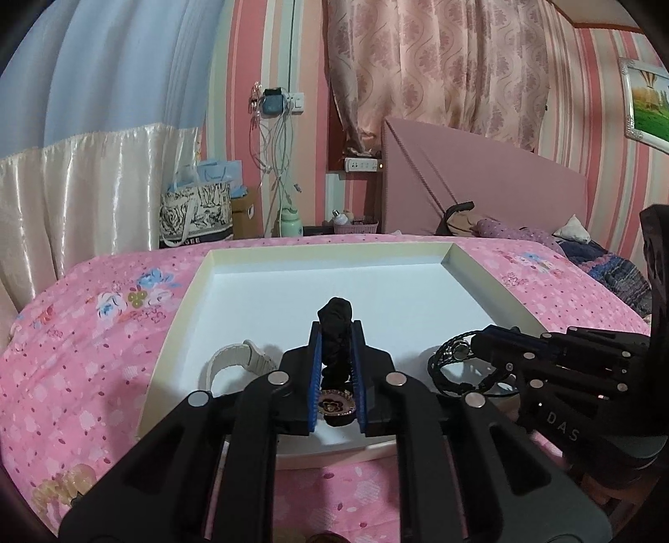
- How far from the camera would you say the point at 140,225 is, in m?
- around 0.47 m
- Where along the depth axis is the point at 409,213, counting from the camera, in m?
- around 1.08 m
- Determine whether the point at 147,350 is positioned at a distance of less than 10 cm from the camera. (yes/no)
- no
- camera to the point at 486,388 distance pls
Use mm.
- around 142 mm
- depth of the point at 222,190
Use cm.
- around 70 cm
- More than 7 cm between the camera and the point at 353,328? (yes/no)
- yes
